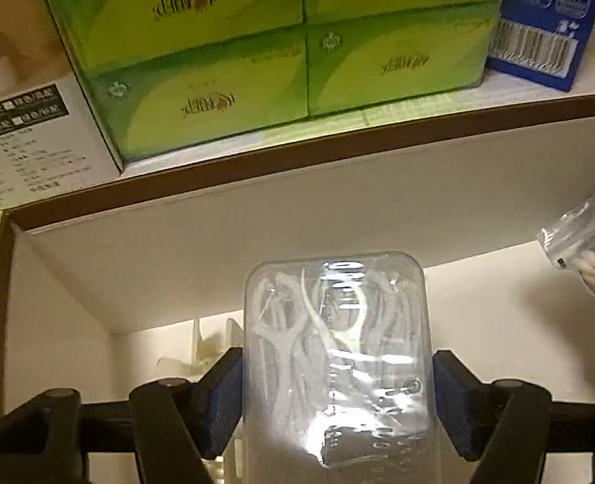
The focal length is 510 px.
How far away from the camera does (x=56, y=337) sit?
0.650ft

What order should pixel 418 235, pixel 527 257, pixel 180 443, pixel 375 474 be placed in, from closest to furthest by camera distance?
1. pixel 180 443
2. pixel 375 474
3. pixel 418 235
4. pixel 527 257

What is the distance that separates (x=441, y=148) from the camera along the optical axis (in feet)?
0.636

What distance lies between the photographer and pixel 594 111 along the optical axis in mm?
192

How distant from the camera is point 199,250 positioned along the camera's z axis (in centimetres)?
21.9

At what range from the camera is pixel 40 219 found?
0.595 feet

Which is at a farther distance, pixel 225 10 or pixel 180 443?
pixel 225 10

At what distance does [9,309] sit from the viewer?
164mm

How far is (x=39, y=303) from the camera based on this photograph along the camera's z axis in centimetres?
18.9

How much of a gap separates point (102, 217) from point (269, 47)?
0.156 metres

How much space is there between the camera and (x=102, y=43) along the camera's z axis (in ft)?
0.822

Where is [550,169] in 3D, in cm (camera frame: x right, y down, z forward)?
(11.8, -3.4, 21.9)

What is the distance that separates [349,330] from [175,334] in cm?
15.0

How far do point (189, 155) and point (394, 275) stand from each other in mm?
226

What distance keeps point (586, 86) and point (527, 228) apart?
0.186 m

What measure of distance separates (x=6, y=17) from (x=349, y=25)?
0.195 m

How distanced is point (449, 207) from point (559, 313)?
0.097 meters

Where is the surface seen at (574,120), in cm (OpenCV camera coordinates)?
(11.9, -5.3, 19.4)

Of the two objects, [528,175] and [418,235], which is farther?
[418,235]

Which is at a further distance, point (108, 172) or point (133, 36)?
point (108, 172)

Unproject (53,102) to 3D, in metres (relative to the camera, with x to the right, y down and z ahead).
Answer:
(-0.143, -0.079, 0.267)

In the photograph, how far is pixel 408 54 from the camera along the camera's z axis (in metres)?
0.316

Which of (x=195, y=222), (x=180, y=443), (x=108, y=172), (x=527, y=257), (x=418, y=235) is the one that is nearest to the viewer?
(x=180, y=443)
